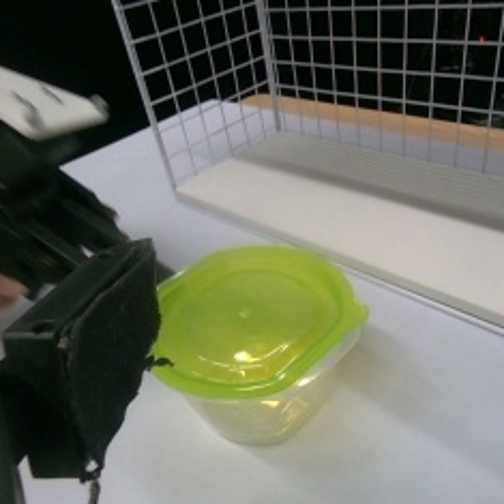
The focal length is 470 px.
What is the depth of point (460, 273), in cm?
30.1
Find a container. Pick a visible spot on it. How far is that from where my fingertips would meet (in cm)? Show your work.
Where the fingertips would meet: pixel (325, 273), depth ≈ 11.2 cm
Container: pixel (262, 309), depth ≈ 23.3 cm
Forward = object depth − fingertip depth = 23.3 − 11.2 = 12.1 cm
Right of the fingertips ≈ -2.2 cm
Down from the fingertips ≈ 2.5 cm
Distance = √(forward² + right² + down²) = √(12.1² + (-2.2)² + 2.5²) = 12.5 cm
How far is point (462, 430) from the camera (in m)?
0.23
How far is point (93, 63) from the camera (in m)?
0.68
